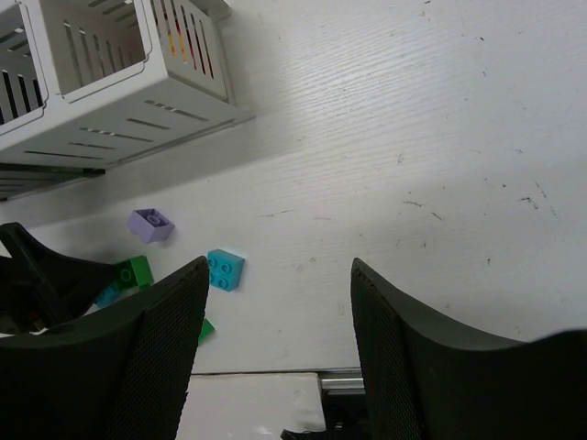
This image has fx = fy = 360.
**If this photo were cut into a left photo and a right photo, which one, left or right, would the green lego @ column 133, row 274 mostly be missing from?**
Right.

**Counting items across the picture from one side, which side, right or left, should you count from for the green lego @ column 133, row 274 to be counted after the light blue lego @ column 225, row 263?**
Right.

